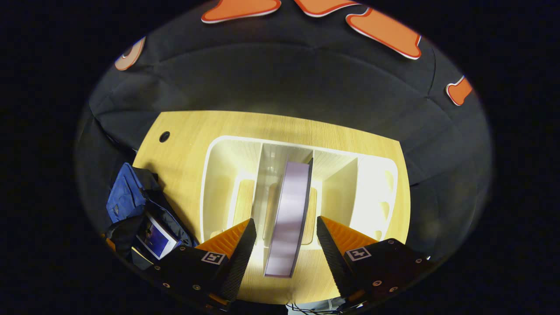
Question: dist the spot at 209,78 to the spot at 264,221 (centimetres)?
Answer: 41.6

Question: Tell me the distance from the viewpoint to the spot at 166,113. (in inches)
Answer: 17.5

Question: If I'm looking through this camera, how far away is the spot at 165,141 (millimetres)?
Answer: 391

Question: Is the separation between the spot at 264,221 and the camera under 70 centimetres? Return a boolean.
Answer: true

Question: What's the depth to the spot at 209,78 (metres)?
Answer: 0.246

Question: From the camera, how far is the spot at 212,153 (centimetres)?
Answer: 22.0

